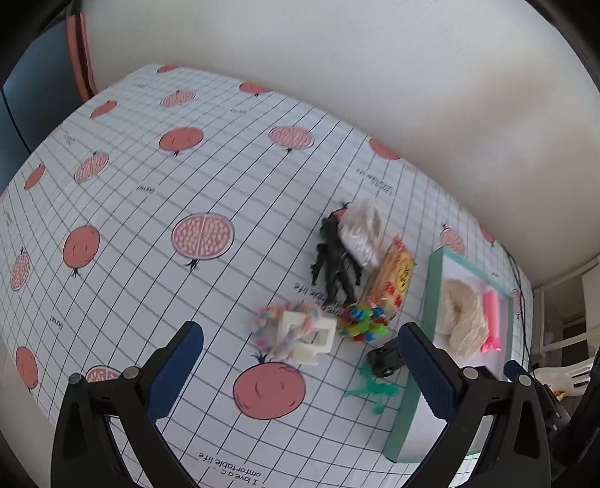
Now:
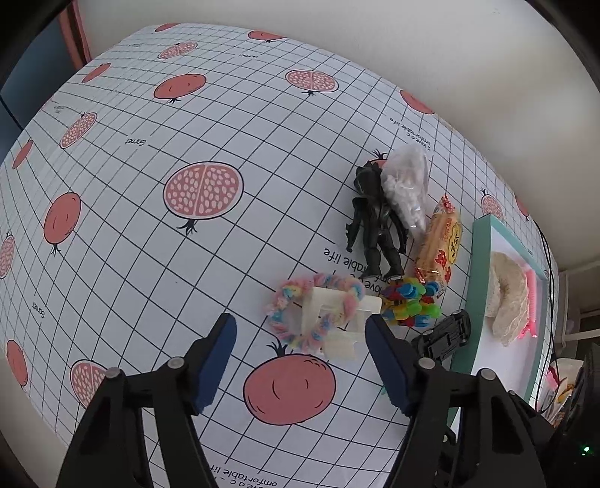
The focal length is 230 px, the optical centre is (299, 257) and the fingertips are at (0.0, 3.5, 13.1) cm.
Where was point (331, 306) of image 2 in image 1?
[295, 325]
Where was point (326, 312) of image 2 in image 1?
[291, 329]
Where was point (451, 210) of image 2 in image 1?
[402, 247]
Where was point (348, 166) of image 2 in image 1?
[316, 217]
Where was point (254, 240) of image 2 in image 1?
[242, 277]
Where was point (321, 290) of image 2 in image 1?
[289, 313]
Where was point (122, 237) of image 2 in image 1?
[138, 269]
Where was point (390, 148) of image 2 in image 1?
[354, 197]
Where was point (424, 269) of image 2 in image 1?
[376, 297]
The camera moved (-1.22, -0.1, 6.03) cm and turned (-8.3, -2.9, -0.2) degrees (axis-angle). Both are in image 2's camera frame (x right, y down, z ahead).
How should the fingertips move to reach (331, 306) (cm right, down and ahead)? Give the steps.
Match in image 1: (295, 325)
Lens distortion: small
With the camera's turn undone = (295, 325) rotated by (8.3, 2.9, 0.2) degrees = (306, 290)
Shift in x = 306 - 331 = -25 px
Pixels from centre = 306 - 299 = 7 px
Depth = (focal length * move right - pixels from centre * move ahead) / shift = (230 * (-1.22) - 7 * 6.03) / (-25) = (-280.6 - 42.21) / (-25) = -322.81 / (-25) = 12.9 cm
Right of the camera = (x - centre x) * depth / focal length = (331 - 299) * 12.9 / 230 = 1.8 cm
Down from the camera = (y - centre y) * depth / focal length = (306 - 257) * 12.9 / 230 = 2.7 cm
From the fingertips = (right, down, depth) - fingertips = (1.8, 2.7, 12.9) - (0.0, 3.5, 13.1) = (1.8, -0.8, -0.2) cm
Between the fingers? yes
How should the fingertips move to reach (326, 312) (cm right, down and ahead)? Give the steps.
Match in image 1: (291, 329)
Lens distortion: small
With the camera's turn undone = (291, 329) rotated by (8.3, 2.9, 0.2) degrees = (303, 294)
Shift in x = 303 - 326 = -23 px
Pixels from centre = 303 - 299 = 4 px
Depth = (focal length * move right - pixels from centre * move ahead) / shift = (230 * (-1.22) - 4 * 6.03) / (-23) = (-280.6 - 24.12) / (-23) = -304.72 / (-23) = 13.2 cm
Right of the camera = (x - centre x) * depth / focal length = (326 - 299) * 13.2 / 230 = 1.5 cm
Down from the camera = (y - centre y) * depth / focal length = (312 - 257) * 13.2 / 230 = 3.2 cm
From the fingertips = (right, down, depth) - fingertips = (1.5, 3.2, 13.2) - (0.0, 3.5, 13.1) = (1.5, -0.3, 0.1) cm
Between the fingers? yes
